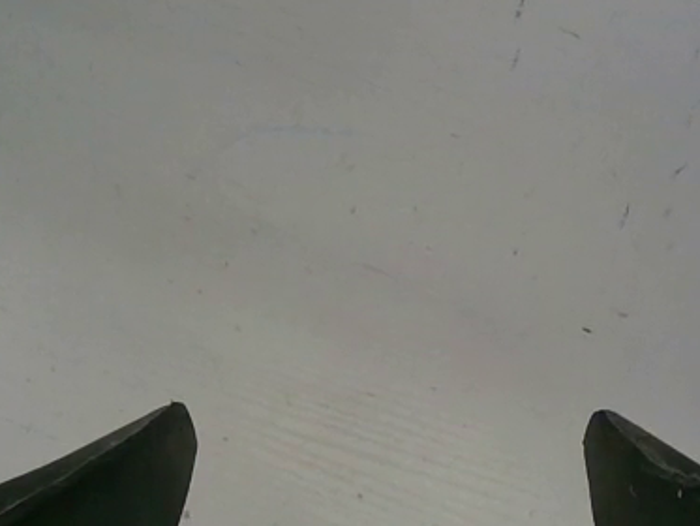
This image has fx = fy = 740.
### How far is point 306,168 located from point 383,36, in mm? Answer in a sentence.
Point 306,168 and point 383,36 sit about 89 mm from each other.

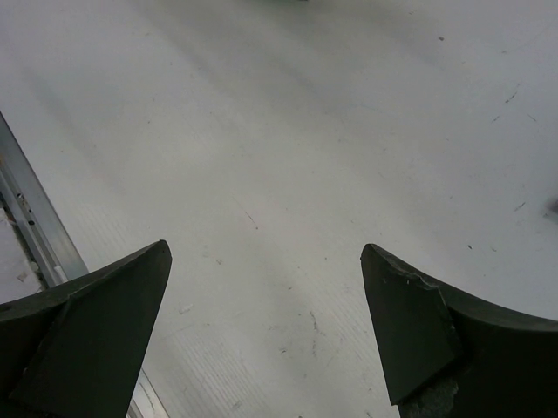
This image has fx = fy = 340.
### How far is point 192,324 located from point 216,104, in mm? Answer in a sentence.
Point 192,324 and point 216,104 sit about 244 mm from each other.

